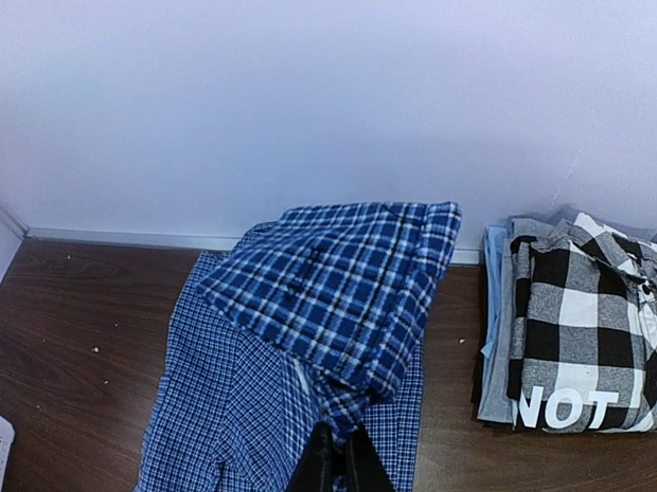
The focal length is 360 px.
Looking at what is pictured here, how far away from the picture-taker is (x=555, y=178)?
12.94 inches

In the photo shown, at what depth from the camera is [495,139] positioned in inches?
12.16

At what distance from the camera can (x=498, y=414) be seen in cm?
28.7

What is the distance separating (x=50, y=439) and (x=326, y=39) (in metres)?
0.585

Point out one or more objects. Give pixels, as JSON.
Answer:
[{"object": "blue shirt", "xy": [327, 290]}]

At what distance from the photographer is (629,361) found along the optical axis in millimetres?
225

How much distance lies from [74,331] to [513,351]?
0.571 meters

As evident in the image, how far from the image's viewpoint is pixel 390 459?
305 mm

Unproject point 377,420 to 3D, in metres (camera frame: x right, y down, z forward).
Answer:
(0.048, 0.173, 0.325)

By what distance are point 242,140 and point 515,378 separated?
356 millimetres

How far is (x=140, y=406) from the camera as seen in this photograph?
1.205ft

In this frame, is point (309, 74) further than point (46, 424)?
No

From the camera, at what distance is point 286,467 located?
0.972ft

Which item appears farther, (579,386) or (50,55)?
(50,55)

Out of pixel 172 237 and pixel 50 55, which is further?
pixel 172 237

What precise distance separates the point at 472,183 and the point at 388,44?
177mm

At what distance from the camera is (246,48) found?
273 mm

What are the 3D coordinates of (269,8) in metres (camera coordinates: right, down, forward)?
(-0.047, -0.189, 0.241)
